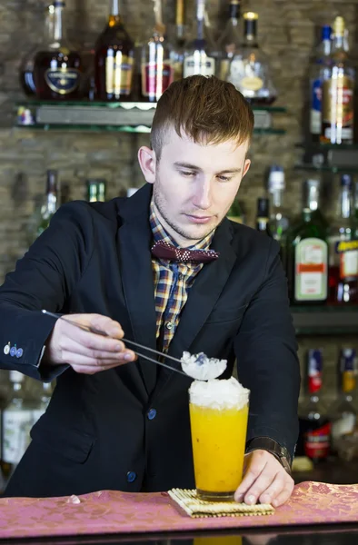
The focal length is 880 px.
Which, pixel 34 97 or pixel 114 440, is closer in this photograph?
pixel 114 440

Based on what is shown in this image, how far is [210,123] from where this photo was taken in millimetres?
1557

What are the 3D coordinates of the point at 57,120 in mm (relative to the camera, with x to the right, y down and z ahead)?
(-352, -442, 2539)

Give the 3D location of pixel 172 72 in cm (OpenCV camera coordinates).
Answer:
(-2, -60, 264)

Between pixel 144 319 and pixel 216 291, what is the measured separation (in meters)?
0.17

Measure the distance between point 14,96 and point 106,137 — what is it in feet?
1.03

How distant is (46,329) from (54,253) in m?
0.36

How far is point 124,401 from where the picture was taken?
1.67 metres

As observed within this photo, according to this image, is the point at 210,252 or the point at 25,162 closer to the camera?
the point at 210,252

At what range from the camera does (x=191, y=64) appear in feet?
8.66

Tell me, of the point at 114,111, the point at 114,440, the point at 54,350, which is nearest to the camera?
the point at 54,350

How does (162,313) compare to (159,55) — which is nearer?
(162,313)

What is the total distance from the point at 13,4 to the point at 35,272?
4.56 ft

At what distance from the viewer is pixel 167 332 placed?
5.68 ft

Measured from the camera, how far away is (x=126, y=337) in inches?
67.1

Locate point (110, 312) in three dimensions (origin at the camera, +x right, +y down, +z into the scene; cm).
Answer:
(-13, 8, 172)

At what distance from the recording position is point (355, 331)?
283cm

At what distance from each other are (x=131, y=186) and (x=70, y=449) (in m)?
1.32

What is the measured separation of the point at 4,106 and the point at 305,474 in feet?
4.86

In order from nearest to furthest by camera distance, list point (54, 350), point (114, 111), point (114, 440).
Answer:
point (54, 350) < point (114, 440) < point (114, 111)

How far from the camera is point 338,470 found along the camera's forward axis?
2.74 m

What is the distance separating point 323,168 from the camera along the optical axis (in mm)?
2912

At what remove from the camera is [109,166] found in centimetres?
282
